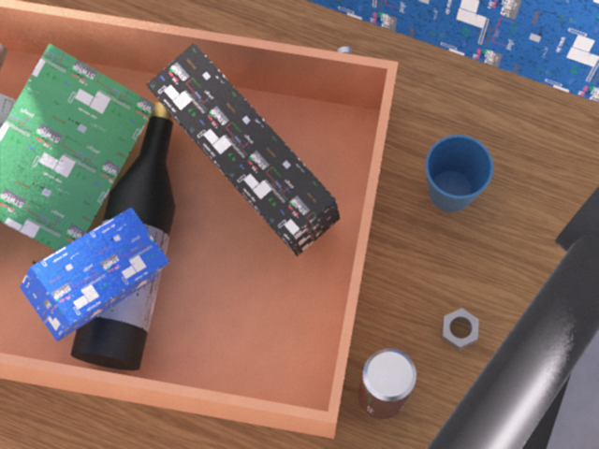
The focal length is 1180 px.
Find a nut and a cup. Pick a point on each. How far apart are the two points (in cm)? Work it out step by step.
Nut: pixel (468, 321), depth ≈ 131.0 cm
Cup: pixel (457, 171), depth ≈ 137.4 cm
Gap across the image ≈ 16.9 cm
Depth gap = 137.4 − 131.0 = 6.4 cm
Straight-line distance = √(gap across the image² + depth gap²) = √(16.9² + 6.4²) = 18.1 cm
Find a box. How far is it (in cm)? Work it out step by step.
Location: (245, 149)
Opposite edges: (170, 64), (322, 234)
Apparent span = √((322 − 170)² + (234 − 64)²) = 228 px
Physical span ≈ 24.8 cm
Depth = focal length × physical span / apparent span = 1180 × 24.8 / 228 = 128.4 cm
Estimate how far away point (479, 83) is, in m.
1.412
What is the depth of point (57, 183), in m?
1.285
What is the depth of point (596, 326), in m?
0.961
